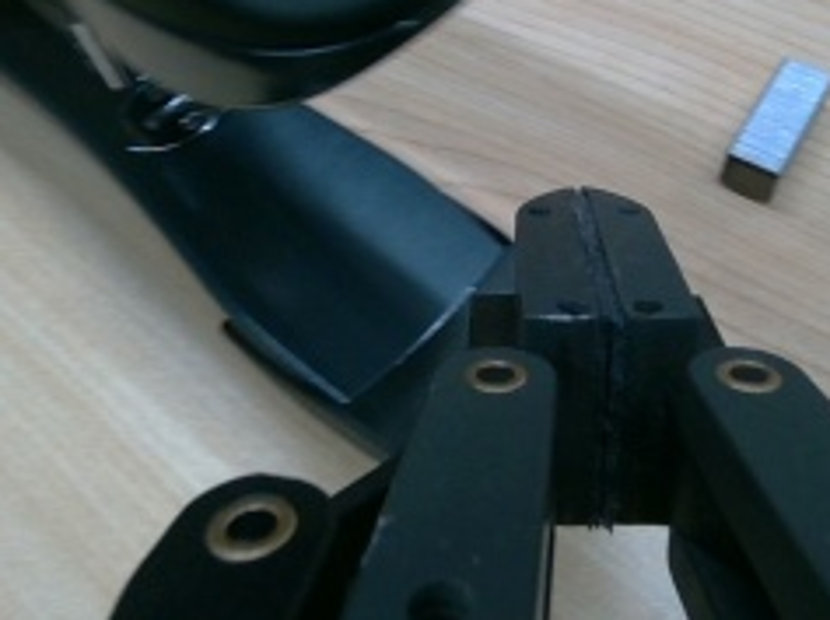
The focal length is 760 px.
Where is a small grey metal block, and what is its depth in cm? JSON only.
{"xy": [796, 92], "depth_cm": 17.6}
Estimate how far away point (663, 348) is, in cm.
7.5
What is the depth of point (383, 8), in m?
0.067
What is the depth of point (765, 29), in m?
0.202
